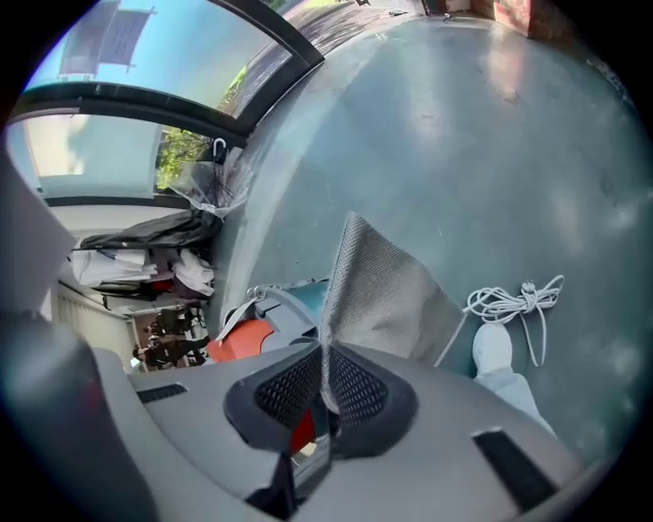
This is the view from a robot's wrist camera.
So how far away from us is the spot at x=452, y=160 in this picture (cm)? About 29.7cm.
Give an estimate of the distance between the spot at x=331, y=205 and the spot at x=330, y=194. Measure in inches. About 1.7in.
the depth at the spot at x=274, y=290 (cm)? About 26.4cm.
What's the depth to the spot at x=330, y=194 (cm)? About 52.5cm.
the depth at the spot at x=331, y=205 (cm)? About 52.6cm.
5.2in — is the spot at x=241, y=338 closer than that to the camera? Nope.
